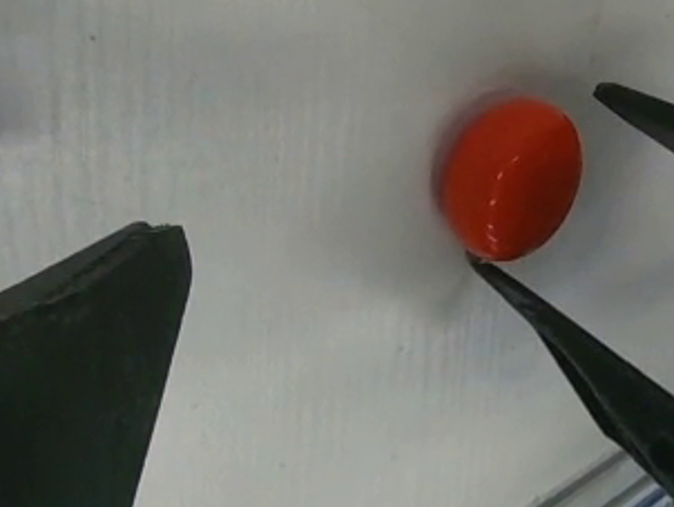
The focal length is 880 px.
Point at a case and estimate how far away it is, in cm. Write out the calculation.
Location: (509, 177)
Endpoints: (506, 94), (506, 260)
Size in the image = 260 - 94 = 166 px
Real size ~ 4.9 cm
Distance = focal length * real size / size in the image = 880 * 4.9 / 166 = 26.0 cm
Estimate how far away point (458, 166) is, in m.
0.25
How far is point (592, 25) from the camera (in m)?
0.28
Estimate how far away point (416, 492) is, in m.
0.30
